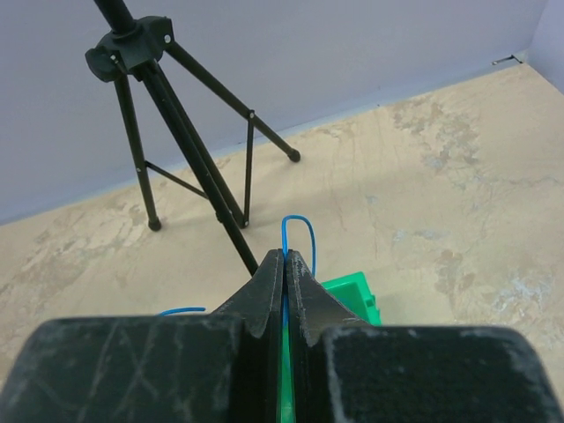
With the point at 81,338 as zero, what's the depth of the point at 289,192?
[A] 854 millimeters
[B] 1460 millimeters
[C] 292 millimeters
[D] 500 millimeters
[D] 500 millimeters

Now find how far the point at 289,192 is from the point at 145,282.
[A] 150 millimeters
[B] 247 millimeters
[B] 247 millimeters

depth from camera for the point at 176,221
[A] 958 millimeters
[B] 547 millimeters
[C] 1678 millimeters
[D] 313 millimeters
[B] 547 millimeters

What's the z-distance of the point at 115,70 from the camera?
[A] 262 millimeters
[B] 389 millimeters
[A] 262 millimeters

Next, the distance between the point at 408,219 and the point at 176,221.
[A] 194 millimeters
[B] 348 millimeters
[B] 348 millimeters

